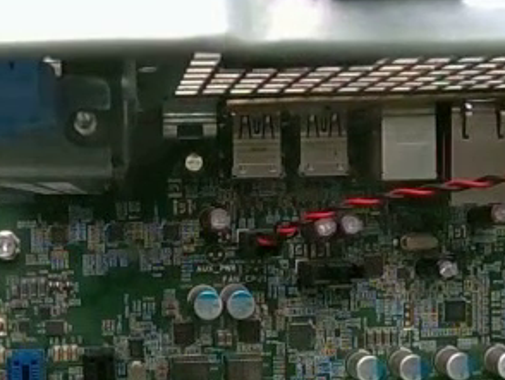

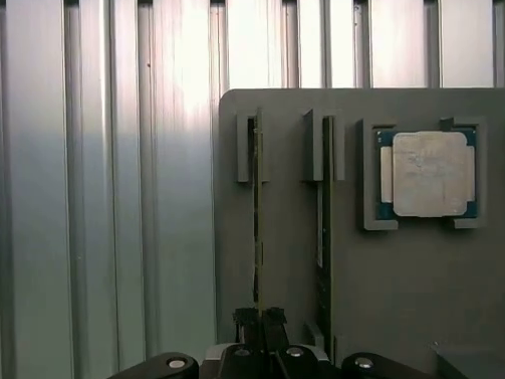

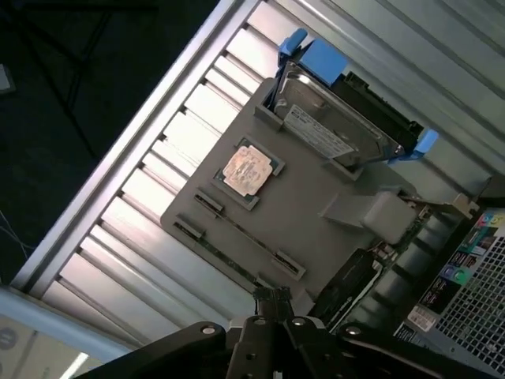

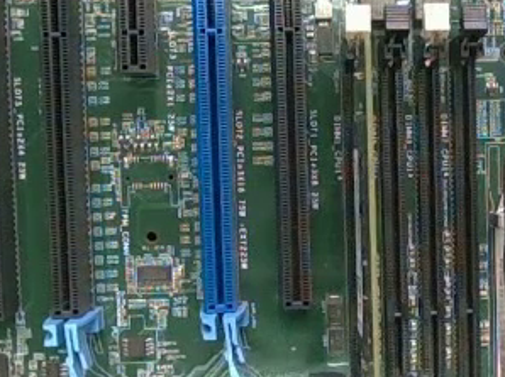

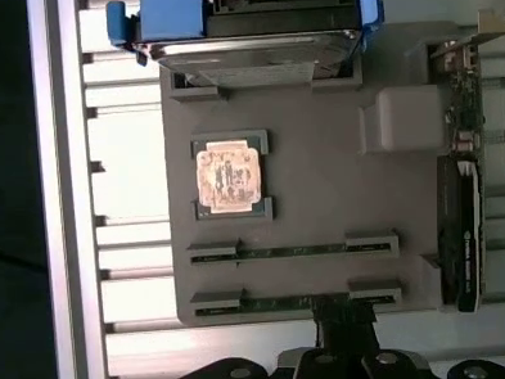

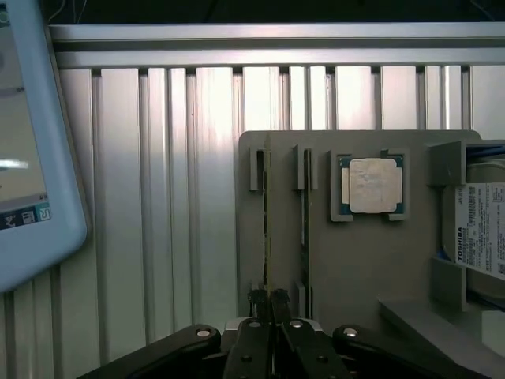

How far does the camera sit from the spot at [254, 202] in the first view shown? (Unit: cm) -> 19.4 cm
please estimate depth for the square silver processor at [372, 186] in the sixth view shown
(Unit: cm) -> 24.7 cm
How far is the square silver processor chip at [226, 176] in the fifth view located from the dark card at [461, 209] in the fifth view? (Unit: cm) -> 15.7 cm
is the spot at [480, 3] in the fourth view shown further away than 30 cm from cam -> no
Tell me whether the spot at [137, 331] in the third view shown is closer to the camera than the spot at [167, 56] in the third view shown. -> yes
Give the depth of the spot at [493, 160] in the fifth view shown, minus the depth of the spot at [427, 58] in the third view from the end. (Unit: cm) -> 17.8 cm
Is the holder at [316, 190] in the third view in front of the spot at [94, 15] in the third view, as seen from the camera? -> yes
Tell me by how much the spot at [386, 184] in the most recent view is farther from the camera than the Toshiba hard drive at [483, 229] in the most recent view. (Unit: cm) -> 3.7 cm
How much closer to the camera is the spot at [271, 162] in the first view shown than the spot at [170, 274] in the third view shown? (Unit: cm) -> 17.5 cm
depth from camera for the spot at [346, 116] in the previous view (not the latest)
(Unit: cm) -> 35.5 cm
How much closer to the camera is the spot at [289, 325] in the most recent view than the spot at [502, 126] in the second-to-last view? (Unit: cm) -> 24.3 cm
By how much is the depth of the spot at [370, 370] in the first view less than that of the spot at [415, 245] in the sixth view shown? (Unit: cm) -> 6.9 cm
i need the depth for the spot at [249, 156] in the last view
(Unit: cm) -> 25.8 cm
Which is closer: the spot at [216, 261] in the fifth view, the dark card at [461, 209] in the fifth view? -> the dark card at [461, 209] in the fifth view
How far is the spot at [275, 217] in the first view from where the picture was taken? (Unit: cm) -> 19.5 cm
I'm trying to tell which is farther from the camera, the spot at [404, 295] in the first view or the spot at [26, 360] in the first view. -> the spot at [404, 295] in the first view
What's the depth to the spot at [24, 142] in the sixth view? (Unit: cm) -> 22.8 cm
